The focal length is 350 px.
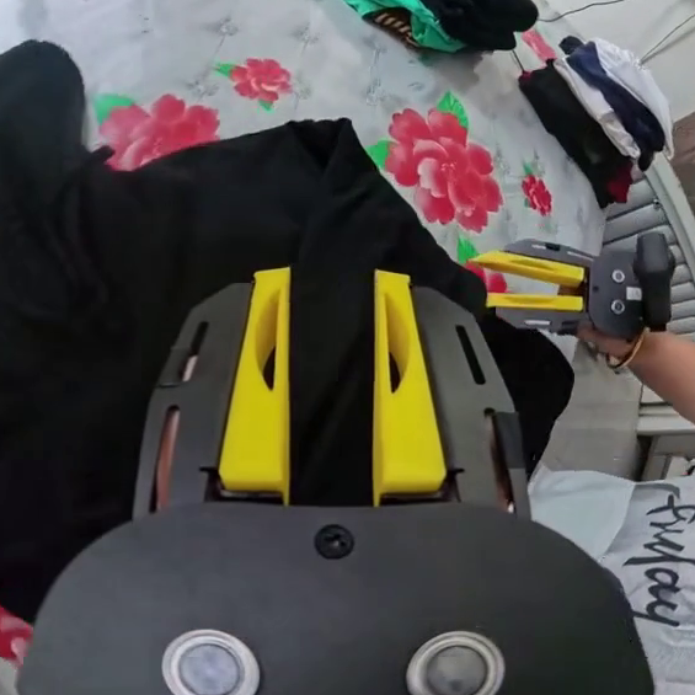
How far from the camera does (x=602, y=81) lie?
36.9 cm

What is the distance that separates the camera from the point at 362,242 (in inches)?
10.84

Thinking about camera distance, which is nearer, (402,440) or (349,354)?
(402,440)

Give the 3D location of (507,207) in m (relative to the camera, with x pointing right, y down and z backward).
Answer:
(0.225, -0.186, -0.423)

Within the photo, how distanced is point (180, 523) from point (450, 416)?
0.195 feet

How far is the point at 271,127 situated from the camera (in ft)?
0.973

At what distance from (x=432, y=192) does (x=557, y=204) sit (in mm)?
276

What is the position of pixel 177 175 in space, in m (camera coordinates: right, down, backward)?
(-0.137, -0.132, -0.232)

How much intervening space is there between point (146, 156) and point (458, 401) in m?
0.318

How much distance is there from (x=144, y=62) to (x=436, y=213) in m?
0.375

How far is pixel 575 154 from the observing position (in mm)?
513

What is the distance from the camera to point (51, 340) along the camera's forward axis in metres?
0.191

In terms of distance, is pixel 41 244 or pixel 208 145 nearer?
pixel 41 244

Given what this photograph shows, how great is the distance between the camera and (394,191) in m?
0.293

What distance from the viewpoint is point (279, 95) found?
302mm

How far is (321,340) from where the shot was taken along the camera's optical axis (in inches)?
9.97

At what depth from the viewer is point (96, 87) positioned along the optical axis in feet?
0.728

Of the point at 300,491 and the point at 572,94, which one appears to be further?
the point at 572,94

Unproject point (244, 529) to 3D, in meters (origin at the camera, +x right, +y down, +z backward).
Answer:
(-0.017, 0.031, -0.054)

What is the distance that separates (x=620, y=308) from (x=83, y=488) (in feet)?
1.406

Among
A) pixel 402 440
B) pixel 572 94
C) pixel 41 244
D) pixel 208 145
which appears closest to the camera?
pixel 402 440

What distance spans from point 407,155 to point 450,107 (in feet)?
0.481

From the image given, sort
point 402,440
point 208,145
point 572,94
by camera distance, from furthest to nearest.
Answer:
point 572,94
point 208,145
point 402,440
